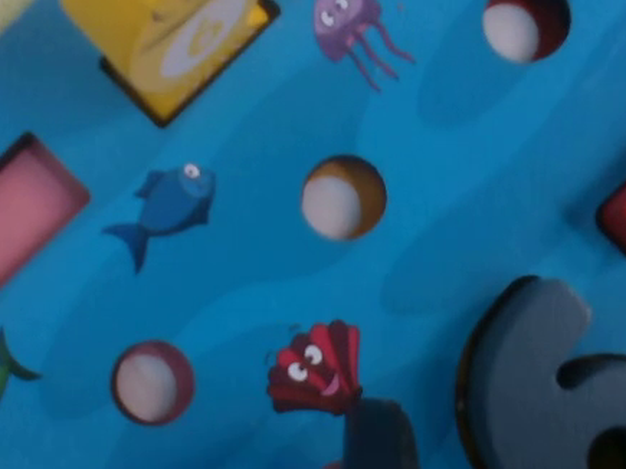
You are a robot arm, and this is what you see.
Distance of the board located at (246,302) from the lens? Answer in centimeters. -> 13.8 centimeters from the camera.
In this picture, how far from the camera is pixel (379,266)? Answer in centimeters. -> 13.9 centimeters or so.
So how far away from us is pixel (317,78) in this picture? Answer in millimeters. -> Its depth is about 142 millimeters.
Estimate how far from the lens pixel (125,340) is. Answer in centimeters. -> Close to 13.7 centimeters.
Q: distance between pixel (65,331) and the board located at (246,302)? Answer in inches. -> About 1.1 inches.
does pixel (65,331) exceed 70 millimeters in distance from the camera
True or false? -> True
